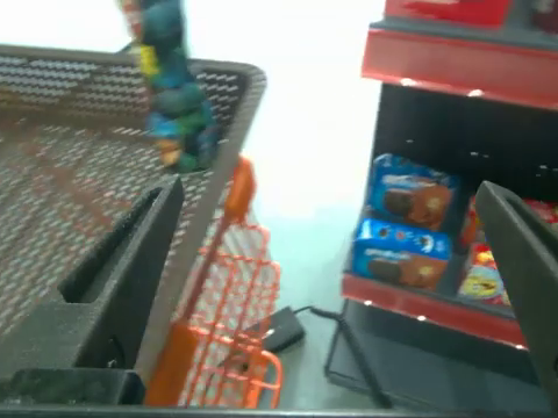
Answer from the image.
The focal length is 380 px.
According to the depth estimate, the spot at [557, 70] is 28 centimetres from the camera.
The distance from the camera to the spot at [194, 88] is 33 centimetres.
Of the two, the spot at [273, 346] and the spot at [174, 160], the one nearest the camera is the spot at [174, 160].
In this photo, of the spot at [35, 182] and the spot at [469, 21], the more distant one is the spot at [35, 182].
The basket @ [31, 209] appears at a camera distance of 38 centimetres.
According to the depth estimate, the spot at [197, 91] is 34 centimetres from the camera.
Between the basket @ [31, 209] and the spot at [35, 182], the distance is 4 centimetres.
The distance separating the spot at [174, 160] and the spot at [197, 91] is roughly 7 centimetres.
